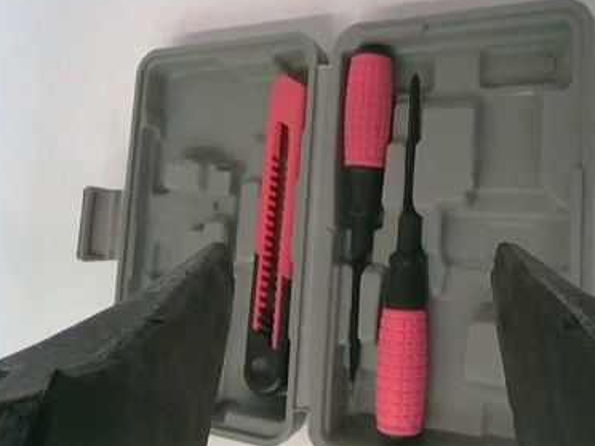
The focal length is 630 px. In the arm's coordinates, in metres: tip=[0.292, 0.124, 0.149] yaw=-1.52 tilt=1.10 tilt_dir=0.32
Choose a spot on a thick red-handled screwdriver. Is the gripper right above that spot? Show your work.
Thick red-handled screwdriver: pixel (402, 381)
Spot straight below the gripper: (509, 261)
Offset right in the picture: about -0.041 m
Offset up in the picture: about -0.051 m
Picture right, in the arm's axes = (cos(yaw), sin(yaw)) = (cos(-1.52), sin(-1.52)) = (0.051, -0.999)
Picture up, in the arm's axes = (-sin(yaw), cos(yaw)) = (0.999, 0.051)
Move = offset right * picture right + offset up * picture up = -0.041 * (0.051, -0.999) + (-0.051) * (0.999, 0.051) = (-0.053, 0.038) m
New position = tip + move = (0.292, 0.124) + (-0.053, 0.038) = (0.239, 0.162) m
Distance to move = sqrt((-0.053)^2 + 0.038^2) = 0.065 m
Lined up (within 0.02 m)? 0.065 >= 0.02, so no
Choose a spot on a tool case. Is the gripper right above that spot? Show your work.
Tool case: pixel (504, 72)
Spot straight below the gripper: (509, 261)
Offset right in the picture: about 0.003 m
Offset up in the picture: about 0.081 m
Picture right, in the arm's axes = (cos(yaw), sin(yaw)) = (cos(-1.52), sin(-1.52)) = (0.051, -0.999)
Picture up, in the arm's axes = (-sin(yaw), cos(yaw)) = (0.999, 0.051)
Move = offset right * picture right + offset up * picture up = 0.003 * (0.051, -0.999) + 0.081 * (0.999, 0.051) = (0.081, 0.001) m
New position = tip + move = (0.292, 0.124) + (0.081, 0.001) = (0.373, 0.125) m
Distance to move = sqrt(0.081^2 + 0.001^2) = 0.081 m
Lined up (within 0.02 m)? 0.081 >= 0.02, so no
